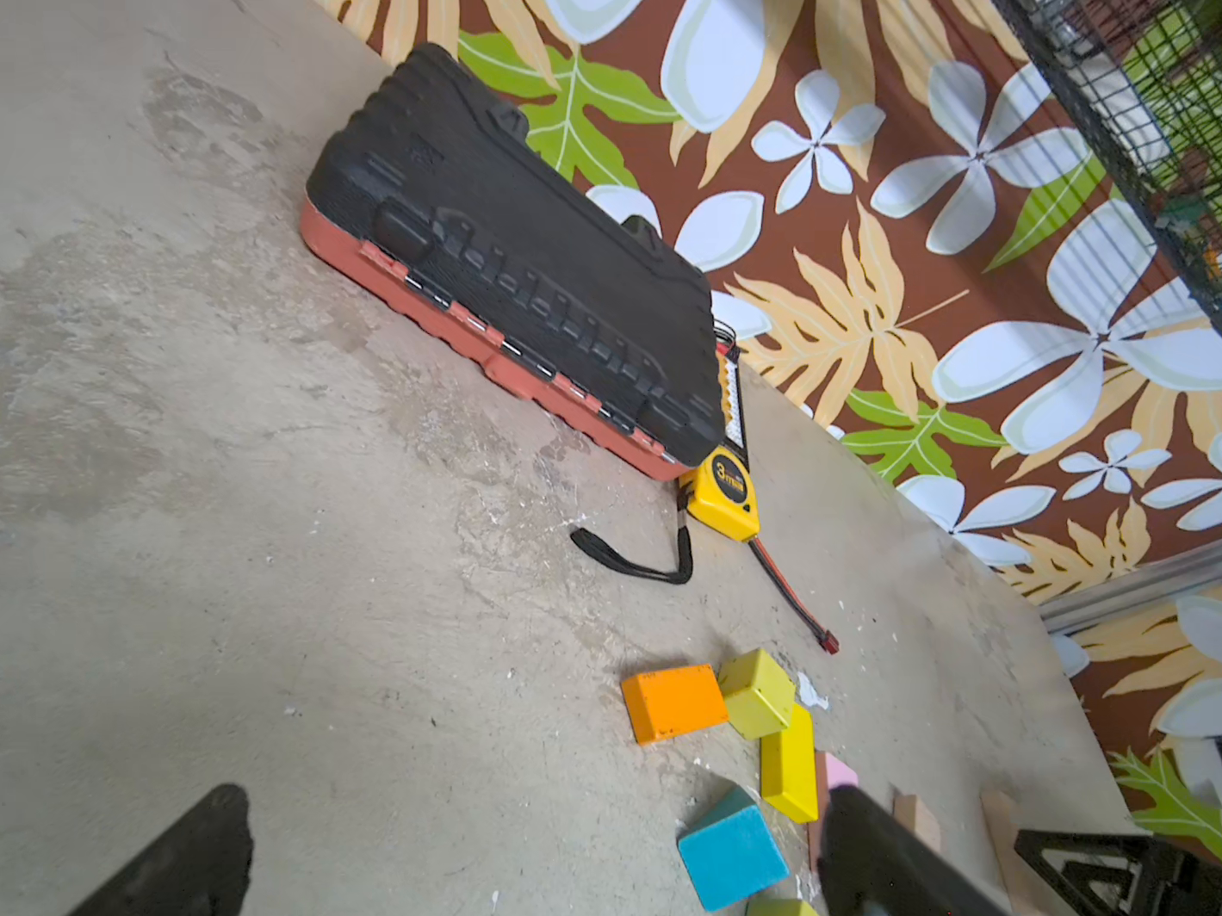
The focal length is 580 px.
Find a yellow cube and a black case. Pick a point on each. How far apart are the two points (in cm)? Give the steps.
Yellow cube: pixel (759, 695), depth ≈ 30.3 cm
Black case: pixel (427, 182), depth ≈ 29.6 cm
Difference across the image ≈ 30.1 cm
Depth difference = 30.3 − 29.6 = 0.7 cm
Total distance = √(difference across the image² + depth difference²) = √(30.1² + 0.7²) = 30.1 cm
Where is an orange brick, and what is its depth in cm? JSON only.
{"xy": [673, 702], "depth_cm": 28.5}
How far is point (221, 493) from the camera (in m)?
0.22
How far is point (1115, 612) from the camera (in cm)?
76.8
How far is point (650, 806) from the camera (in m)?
0.27
